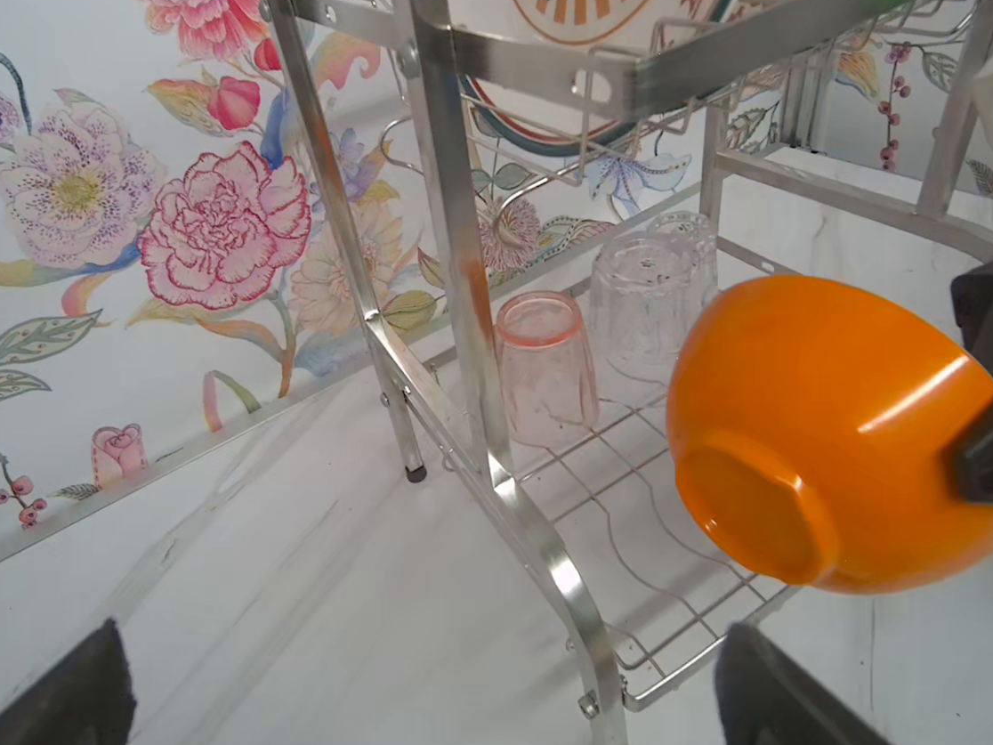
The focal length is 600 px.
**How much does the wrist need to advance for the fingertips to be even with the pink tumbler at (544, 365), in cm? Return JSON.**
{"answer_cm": 26.4}

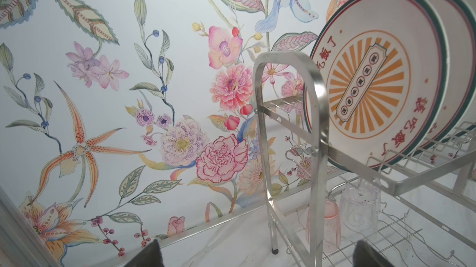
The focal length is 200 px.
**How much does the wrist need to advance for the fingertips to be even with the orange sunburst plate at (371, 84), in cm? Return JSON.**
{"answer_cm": 17.8}

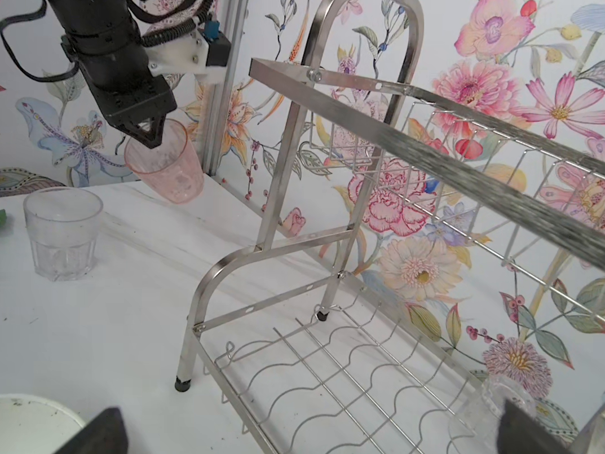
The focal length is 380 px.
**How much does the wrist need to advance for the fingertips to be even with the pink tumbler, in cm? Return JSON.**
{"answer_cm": 35.2}

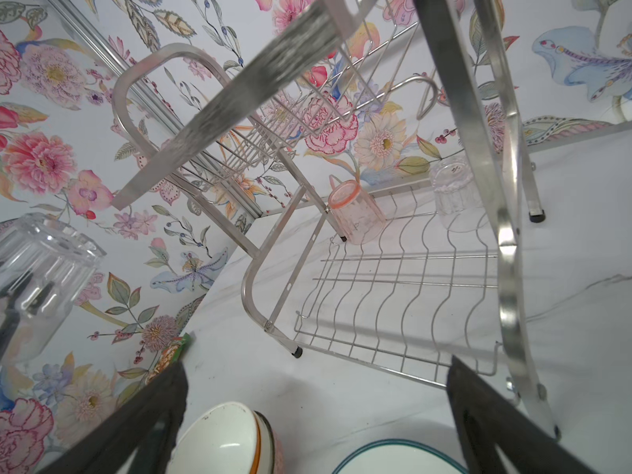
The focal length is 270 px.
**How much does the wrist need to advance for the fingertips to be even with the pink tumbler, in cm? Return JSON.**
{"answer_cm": 30.2}

